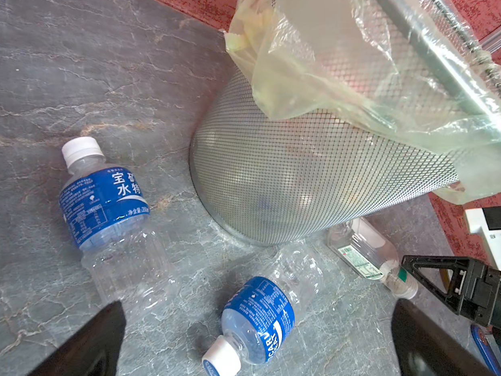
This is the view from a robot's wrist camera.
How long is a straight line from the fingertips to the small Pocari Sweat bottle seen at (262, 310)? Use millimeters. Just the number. 186
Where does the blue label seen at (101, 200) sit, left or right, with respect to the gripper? left
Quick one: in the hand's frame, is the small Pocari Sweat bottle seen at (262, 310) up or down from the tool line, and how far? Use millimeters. down by 149
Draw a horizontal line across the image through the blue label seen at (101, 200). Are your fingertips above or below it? below
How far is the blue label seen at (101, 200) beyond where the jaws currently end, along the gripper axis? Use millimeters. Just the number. 128
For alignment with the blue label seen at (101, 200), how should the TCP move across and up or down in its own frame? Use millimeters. left by 128 and down by 41
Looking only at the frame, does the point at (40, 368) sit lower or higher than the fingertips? lower
